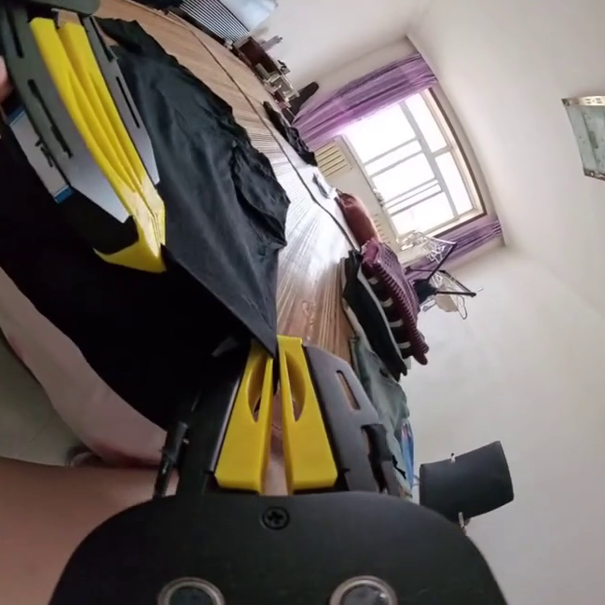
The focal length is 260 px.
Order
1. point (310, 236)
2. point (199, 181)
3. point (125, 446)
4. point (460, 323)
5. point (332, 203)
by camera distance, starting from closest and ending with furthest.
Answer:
point (125, 446)
point (199, 181)
point (310, 236)
point (332, 203)
point (460, 323)

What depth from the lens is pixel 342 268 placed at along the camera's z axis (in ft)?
3.352

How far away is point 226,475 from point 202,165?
544mm

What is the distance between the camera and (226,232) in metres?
0.429

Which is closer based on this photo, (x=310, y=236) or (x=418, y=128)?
(x=310, y=236)

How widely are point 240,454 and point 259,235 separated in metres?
0.539

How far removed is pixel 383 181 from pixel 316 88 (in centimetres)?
214.7

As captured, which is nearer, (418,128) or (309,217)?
(309,217)

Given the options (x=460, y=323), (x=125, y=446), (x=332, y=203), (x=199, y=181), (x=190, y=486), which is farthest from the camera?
(x=460, y=323)

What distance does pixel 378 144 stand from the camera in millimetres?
4392

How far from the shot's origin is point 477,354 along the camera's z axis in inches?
127.66

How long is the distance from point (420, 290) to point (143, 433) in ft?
11.226

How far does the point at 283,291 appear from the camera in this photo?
1.738ft

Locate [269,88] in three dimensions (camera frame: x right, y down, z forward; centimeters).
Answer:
(-28.4, -227.6, 223.7)

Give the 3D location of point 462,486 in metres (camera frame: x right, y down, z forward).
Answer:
(1.355, 1.465, 1.615)

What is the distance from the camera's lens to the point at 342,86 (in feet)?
12.312

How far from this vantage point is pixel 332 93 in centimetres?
381.7

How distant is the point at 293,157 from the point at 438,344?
3.540 m

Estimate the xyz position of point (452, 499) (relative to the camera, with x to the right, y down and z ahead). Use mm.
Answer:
(1262, 1555, 1578)

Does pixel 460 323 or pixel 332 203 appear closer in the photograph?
pixel 332 203

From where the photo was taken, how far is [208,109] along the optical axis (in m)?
0.622

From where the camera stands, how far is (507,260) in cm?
403.1

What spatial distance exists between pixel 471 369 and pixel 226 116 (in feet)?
12.614
